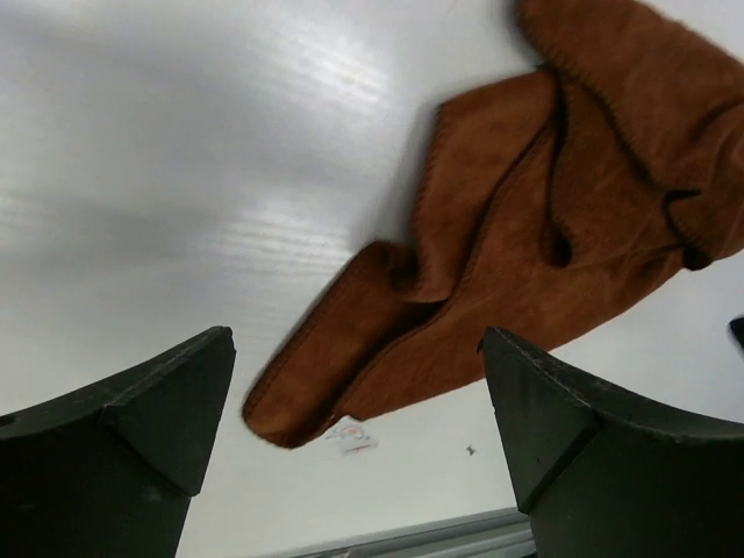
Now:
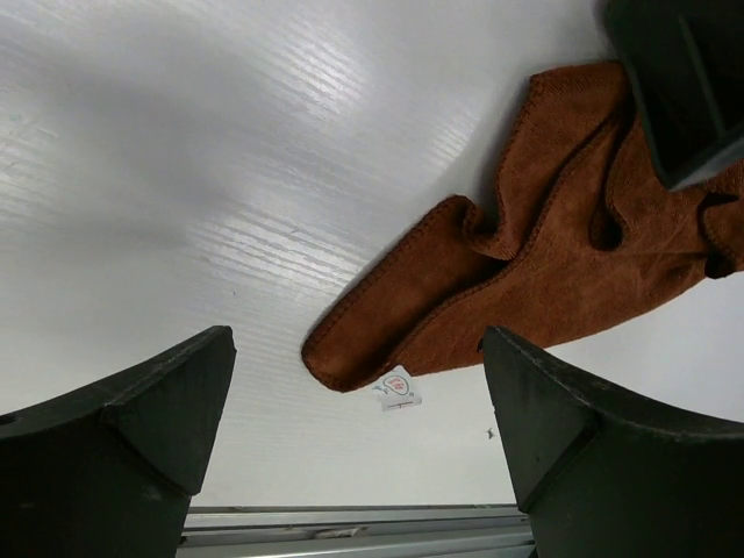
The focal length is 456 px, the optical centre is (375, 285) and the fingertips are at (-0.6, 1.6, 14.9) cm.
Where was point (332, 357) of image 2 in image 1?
[273, 417]
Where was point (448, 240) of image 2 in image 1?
[378, 284]
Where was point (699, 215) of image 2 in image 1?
[665, 208]
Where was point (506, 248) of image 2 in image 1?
[435, 291]
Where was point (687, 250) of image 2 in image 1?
[658, 245]
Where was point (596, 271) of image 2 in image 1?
[554, 285]
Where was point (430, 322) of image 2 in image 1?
[374, 367]
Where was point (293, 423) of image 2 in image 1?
[249, 481]
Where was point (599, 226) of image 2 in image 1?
[550, 239]
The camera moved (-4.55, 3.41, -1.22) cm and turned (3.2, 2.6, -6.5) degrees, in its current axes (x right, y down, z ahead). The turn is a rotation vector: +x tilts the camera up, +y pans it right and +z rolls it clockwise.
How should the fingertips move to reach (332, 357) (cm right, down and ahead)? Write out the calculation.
In image 1: (273, 417)
Lens distortion: small
With the camera's turn undone = (273, 417) rotated by (-3.2, -2.6, 6.5) degrees = (233, 433)
Parallax in x = 233 - 332 = -99 px
Pixels from centre = 233 - 375 = -142 px
Depth = (focal length · move right - pixels from centre · move ahead) / parallax = (456 · (-4.55) - (-142) · (-1.22)) / (-99) = (-2074.8 - 173.24) / (-99) = -2248.04 / (-99) = 22.7 cm
Right of the camera = (x - centre x) · depth / focal length = (332 - 375) · 22.7 / 456 = -2.1 cm
Down from the camera = (y - centre y) · depth / focal length = (357 - 285) · 22.7 / 456 = 3.6 cm
From the fingertips = (right, down, depth) - fingertips = (-2.1, 3.6, 22.7) - (-0.6, 1.6, 14.9) = (-1.5, 2.0, 7.8) cm
Is that point where the fingertips would close? no
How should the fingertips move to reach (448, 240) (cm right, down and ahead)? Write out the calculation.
In image 1: (378, 284)
Lens distortion: small
With the camera's turn undone = (378, 284) rotated by (-3.2, -2.6, 6.5) degrees = (356, 309)
Parallax in x = 356 - 448 = -92 px
Pixels from centre = 356 - 375 = -19 px
Depth = (focal length · move right - pixels from centre · move ahead) / parallax = (456 · (-4.55) - (-19) · (-1.22)) / (-92) = (-2074.8 - 23.18) / (-92) = -2097.98 / (-92) = 22.8 cm
Right of the camera = (x - centre x) · depth / focal length = (448 - 375) · 22.8 / 456 = 3.7 cm
Down from the camera = (y - centre y) · depth / focal length = (240 - 285) · 22.8 / 456 = -2.2 cm
From the fingertips = (right, down, depth) - fingertips = (3.7, -2.2, 22.8) - (-0.6, 1.6, 14.9) = (4.3, -3.8, 7.9) cm
Is that point where the fingertips would close? no
